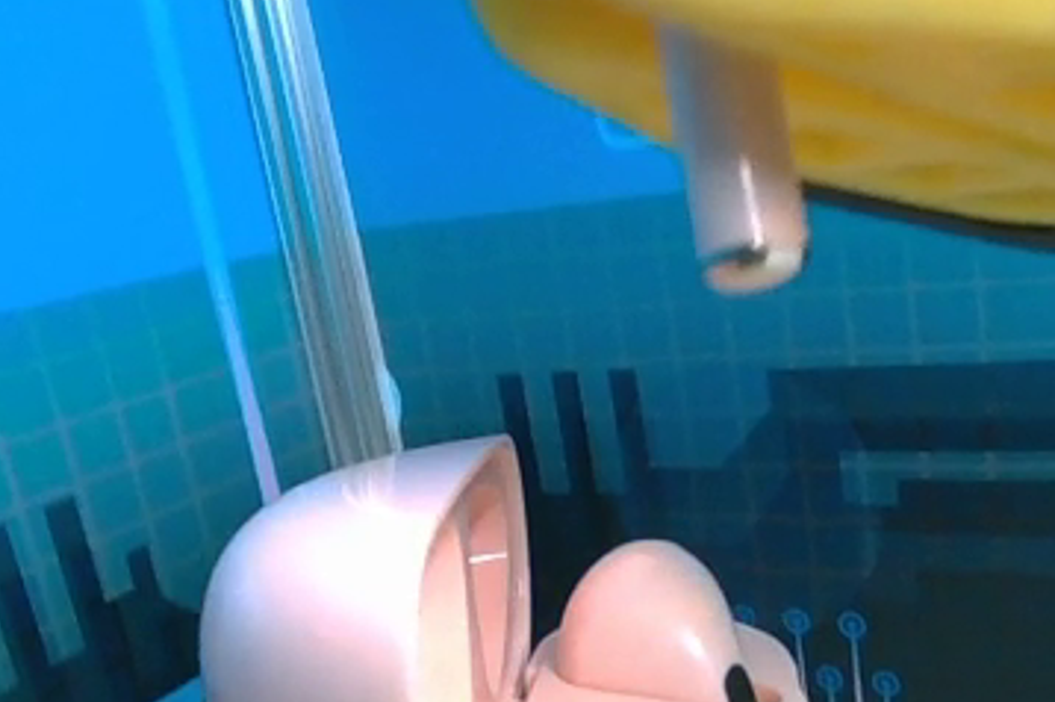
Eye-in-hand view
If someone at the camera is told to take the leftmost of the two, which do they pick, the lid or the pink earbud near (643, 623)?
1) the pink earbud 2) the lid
2) the lid
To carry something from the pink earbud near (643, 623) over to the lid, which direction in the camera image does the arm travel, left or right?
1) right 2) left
2) left
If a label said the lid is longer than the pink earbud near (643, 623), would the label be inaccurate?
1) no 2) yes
1) no
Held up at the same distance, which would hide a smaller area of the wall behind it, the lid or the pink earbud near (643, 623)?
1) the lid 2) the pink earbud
2) the pink earbud
